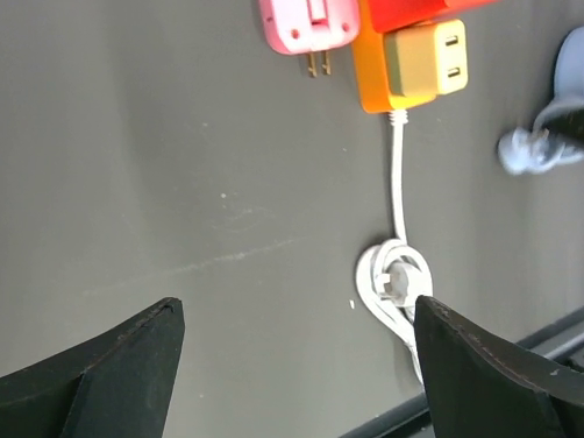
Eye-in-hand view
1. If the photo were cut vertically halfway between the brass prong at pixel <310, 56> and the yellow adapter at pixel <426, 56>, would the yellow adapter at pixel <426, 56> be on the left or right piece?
right
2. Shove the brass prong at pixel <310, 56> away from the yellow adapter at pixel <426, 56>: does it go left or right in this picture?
left
